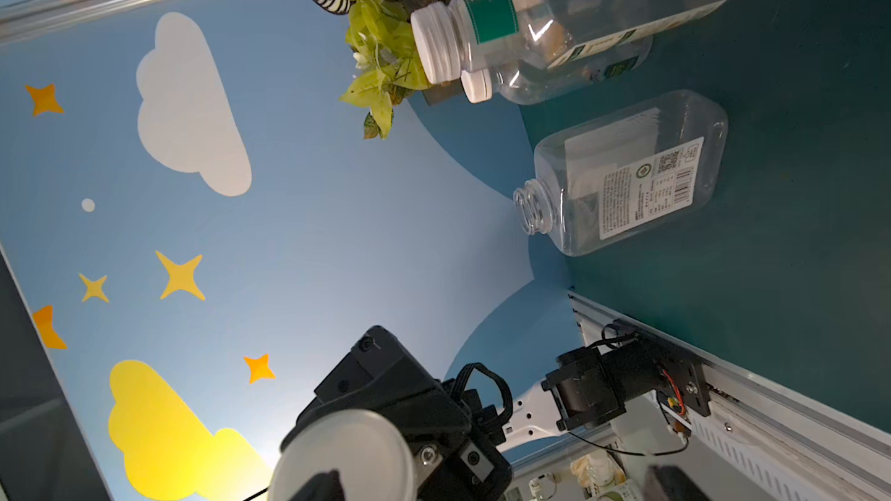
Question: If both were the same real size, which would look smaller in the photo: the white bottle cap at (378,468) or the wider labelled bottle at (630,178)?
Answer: The wider labelled bottle.

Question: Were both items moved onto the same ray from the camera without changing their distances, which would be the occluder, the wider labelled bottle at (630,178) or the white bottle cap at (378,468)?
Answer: The white bottle cap.

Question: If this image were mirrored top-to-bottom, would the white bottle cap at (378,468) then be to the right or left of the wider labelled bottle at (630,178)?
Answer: Left.

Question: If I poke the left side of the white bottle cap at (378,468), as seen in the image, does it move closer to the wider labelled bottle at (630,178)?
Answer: Yes.

